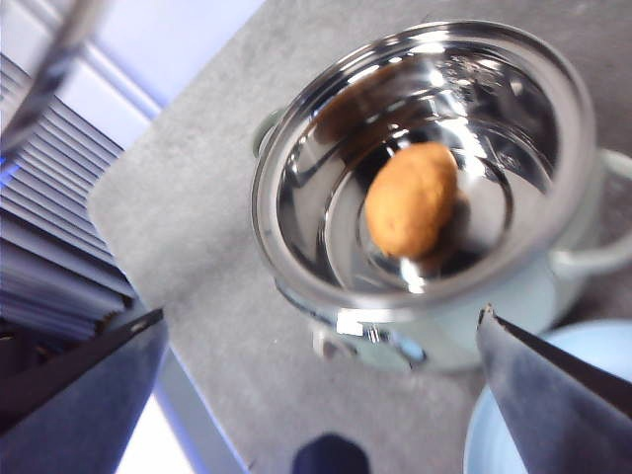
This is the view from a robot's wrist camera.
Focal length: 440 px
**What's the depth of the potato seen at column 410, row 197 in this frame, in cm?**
The potato seen at column 410, row 197 sits about 32.2 cm away.

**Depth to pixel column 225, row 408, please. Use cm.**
Pixel column 225, row 408 sits about 43.2 cm away.

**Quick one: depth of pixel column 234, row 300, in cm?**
About 48.9 cm.

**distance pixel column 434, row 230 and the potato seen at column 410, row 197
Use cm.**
~3.2 cm

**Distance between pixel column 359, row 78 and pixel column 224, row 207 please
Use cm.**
Estimated: 27.2 cm.

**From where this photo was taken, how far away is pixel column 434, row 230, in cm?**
It's roughly 33.1 cm from the lens.

